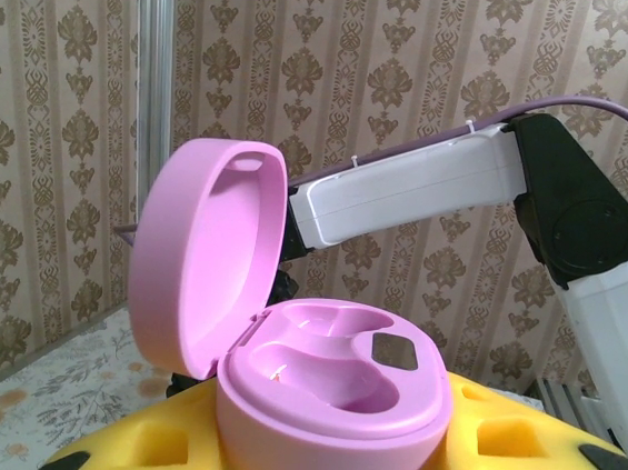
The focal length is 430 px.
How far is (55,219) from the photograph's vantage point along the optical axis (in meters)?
0.63

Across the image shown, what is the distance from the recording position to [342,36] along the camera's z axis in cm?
66.3

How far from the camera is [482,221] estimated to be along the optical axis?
2.195 ft

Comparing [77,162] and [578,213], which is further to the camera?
[77,162]

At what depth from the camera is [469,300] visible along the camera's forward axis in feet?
2.31

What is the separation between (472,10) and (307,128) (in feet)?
0.97

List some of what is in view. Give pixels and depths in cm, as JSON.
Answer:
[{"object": "charging case", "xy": [331, 413], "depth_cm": 5.8}, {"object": "patterned wall", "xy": [53, 141], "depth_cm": 60.5}]

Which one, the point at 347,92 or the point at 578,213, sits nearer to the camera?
the point at 578,213

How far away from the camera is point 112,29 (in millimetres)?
665

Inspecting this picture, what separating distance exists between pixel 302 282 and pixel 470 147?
0.49 m

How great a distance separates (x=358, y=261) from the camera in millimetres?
742

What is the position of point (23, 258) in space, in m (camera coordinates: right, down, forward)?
(-0.396, 0.032, 0.595)

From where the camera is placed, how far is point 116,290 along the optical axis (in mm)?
794

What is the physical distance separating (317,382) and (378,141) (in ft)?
2.11

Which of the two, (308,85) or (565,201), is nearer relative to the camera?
(565,201)

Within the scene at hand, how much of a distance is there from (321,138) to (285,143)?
64 millimetres

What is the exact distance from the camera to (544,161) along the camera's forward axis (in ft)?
0.98

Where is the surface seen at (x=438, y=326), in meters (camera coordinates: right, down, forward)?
(0.213, 0.156, 0.731)
